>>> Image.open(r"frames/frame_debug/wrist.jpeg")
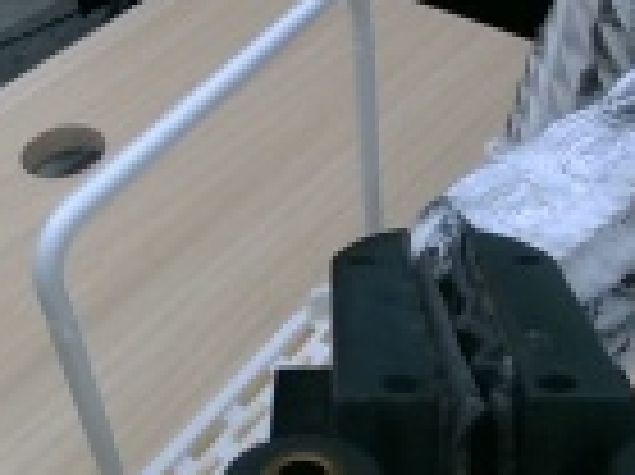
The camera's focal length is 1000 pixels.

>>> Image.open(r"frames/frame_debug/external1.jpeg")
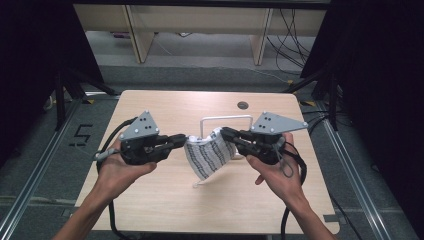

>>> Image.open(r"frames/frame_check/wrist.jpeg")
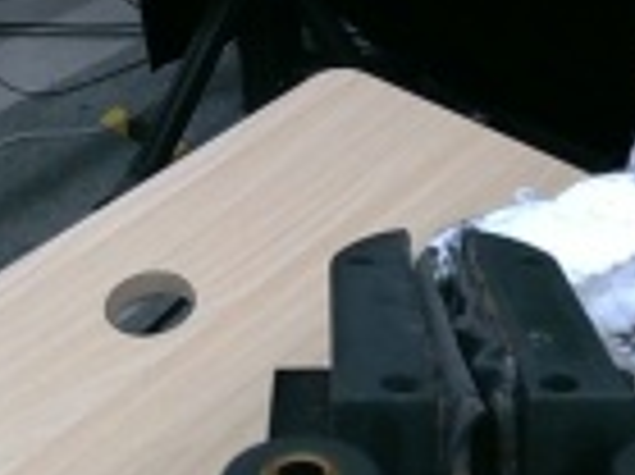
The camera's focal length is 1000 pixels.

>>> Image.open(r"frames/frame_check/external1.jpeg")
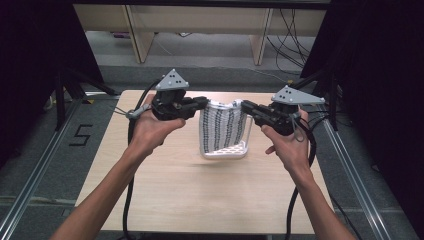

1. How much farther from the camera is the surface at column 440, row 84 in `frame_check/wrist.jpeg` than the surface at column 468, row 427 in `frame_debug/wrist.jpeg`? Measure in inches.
55.0
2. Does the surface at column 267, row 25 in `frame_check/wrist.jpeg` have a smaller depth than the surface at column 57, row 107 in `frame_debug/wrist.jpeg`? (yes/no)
No.
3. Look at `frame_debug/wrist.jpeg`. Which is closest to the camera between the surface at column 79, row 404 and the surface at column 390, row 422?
surface at column 390, row 422
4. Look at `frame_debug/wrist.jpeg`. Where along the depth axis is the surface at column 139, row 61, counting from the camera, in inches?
25.6
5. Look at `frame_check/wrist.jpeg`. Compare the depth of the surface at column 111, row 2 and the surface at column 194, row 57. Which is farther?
surface at column 111, row 2
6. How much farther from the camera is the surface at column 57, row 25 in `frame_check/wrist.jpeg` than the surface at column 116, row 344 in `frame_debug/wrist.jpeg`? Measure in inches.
59.8
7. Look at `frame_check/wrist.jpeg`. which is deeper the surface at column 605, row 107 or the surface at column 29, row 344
surface at column 605, row 107
